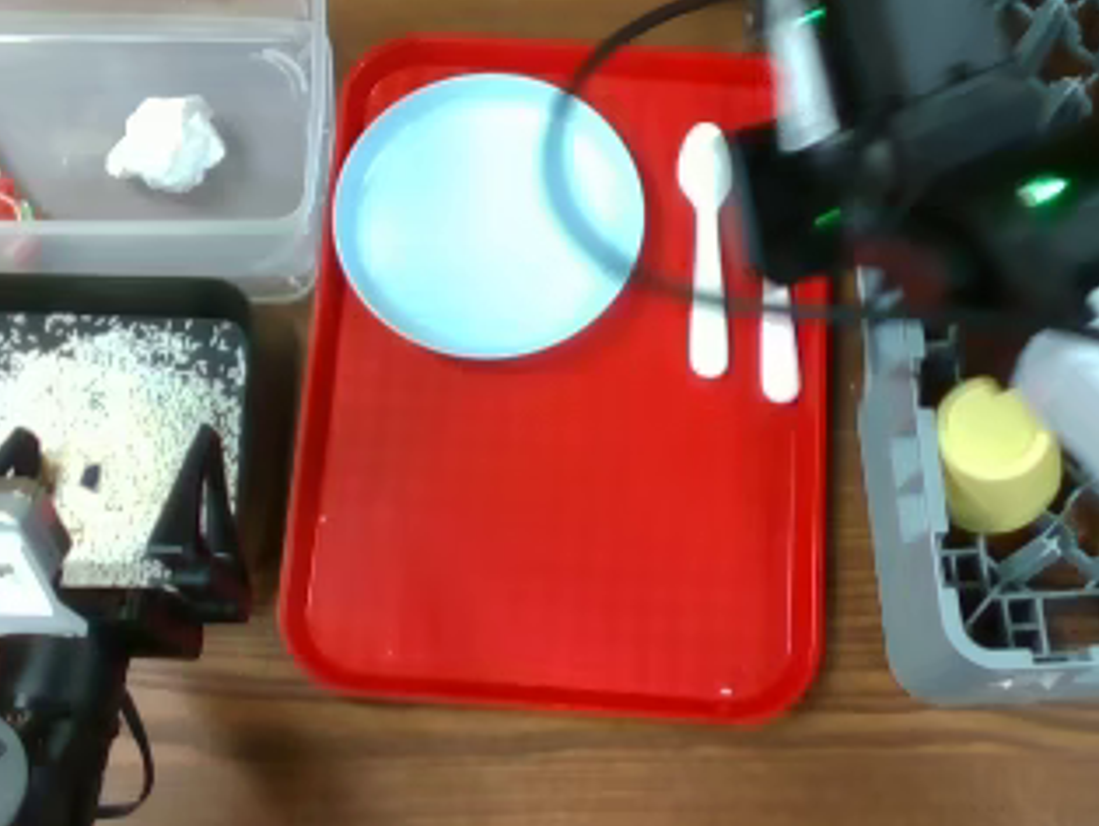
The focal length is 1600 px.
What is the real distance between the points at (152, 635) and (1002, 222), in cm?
40.1
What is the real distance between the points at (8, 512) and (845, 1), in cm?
45.7
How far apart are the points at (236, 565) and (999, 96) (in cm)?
38.8
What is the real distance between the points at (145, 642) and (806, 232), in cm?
33.5
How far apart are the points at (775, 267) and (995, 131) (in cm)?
14.1
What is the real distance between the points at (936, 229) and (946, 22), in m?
0.076
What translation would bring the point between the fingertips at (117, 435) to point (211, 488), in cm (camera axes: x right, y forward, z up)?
4.8, -1.8, -2.4
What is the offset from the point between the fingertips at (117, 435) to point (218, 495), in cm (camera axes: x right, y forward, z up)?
5.1, -2.0, -2.7
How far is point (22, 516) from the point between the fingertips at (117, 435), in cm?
6.3
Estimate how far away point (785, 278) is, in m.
0.664
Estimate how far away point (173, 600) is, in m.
0.720
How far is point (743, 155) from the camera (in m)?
0.650
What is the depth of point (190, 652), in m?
0.712
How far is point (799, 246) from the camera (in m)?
0.662
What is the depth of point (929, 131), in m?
0.531
